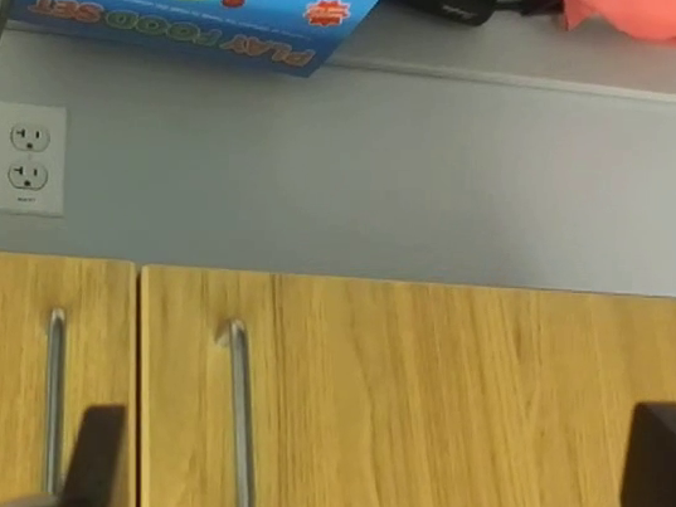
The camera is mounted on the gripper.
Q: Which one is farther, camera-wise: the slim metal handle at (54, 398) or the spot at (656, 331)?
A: The spot at (656, 331).
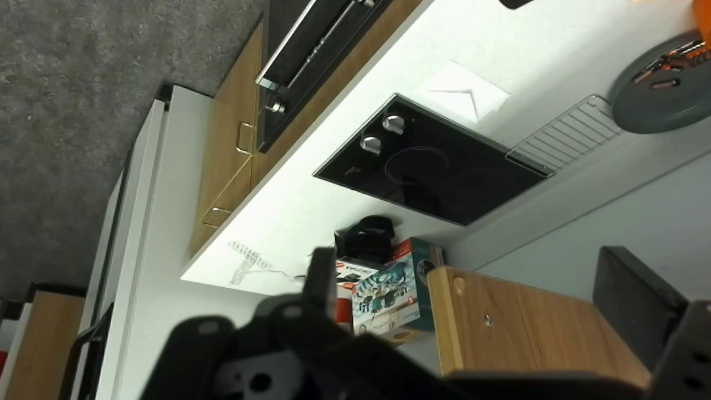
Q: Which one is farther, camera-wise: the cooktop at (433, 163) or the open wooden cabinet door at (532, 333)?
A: The cooktop.
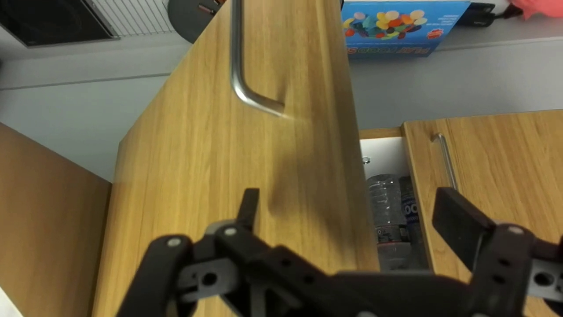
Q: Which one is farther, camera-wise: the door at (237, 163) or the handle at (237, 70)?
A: The door.
